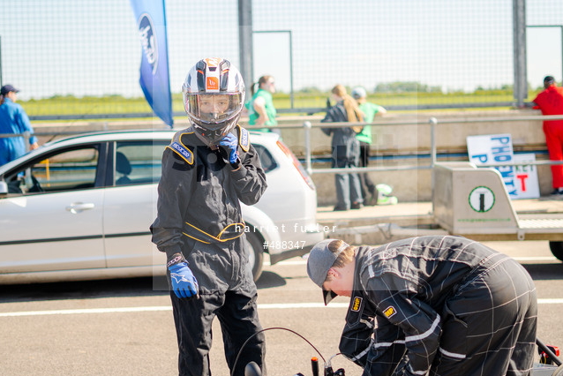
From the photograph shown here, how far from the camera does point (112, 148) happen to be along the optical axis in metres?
7.45

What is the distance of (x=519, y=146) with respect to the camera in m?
11.5

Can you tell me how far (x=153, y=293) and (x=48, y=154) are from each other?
177 cm

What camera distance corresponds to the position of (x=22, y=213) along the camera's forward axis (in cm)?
724

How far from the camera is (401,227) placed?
953cm

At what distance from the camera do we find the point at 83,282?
27.1ft

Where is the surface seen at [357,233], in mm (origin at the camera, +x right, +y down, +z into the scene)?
(954, 566, 9120)

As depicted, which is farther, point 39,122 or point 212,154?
point 39,122

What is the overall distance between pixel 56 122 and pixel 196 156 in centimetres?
810

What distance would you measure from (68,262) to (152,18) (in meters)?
2.85

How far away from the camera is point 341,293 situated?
3.21 metres

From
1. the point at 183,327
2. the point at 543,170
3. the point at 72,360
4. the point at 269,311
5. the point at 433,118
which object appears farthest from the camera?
the point at 543,170

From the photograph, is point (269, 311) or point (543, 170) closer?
point (269, 311)

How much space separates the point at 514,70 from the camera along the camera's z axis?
11.6m

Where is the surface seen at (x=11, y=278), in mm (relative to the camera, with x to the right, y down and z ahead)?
(-2712, 908, 7381)

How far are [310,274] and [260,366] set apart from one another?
0.84 metres

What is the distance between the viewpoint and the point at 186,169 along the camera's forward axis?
3.64 m

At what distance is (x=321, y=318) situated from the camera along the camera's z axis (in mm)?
6434

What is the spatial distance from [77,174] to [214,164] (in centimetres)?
429

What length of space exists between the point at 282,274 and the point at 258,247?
1.05m

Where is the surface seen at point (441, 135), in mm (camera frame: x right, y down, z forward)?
(2518, -826, 11409)

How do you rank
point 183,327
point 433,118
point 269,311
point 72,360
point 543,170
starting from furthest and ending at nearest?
point 543,170
point 433,118
point 269,311
point 72,360
point 183,327
